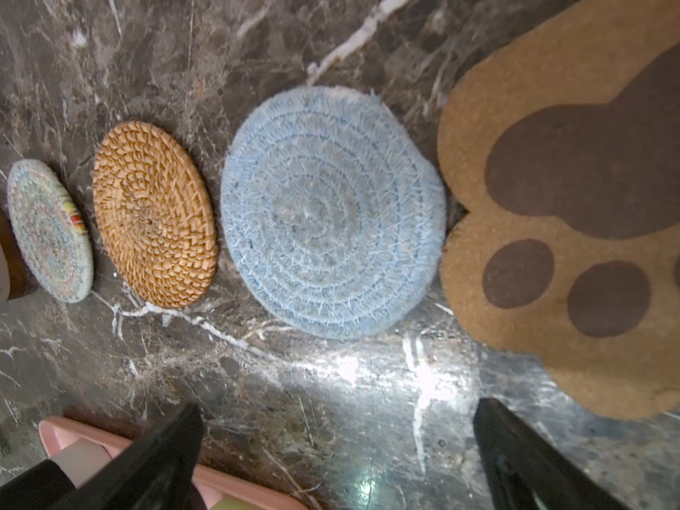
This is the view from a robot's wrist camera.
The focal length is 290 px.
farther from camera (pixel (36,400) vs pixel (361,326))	Pixel (36,400).
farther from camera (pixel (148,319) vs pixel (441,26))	Pixel (148,319).
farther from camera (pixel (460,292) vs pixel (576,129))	Pixel (460,292).
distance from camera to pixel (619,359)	9.6 centimetres.
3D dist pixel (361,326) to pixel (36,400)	46.8 centimetres.
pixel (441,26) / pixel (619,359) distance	12.0 centimetres.
